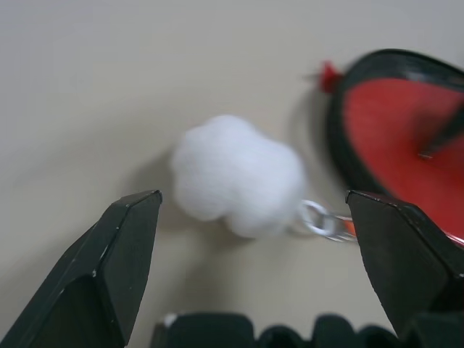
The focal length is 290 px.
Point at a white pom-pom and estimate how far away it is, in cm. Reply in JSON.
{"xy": [242, 177], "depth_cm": 11.8}
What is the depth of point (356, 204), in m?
0.098
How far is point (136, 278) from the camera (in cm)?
7.7
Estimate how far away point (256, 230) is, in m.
0.124
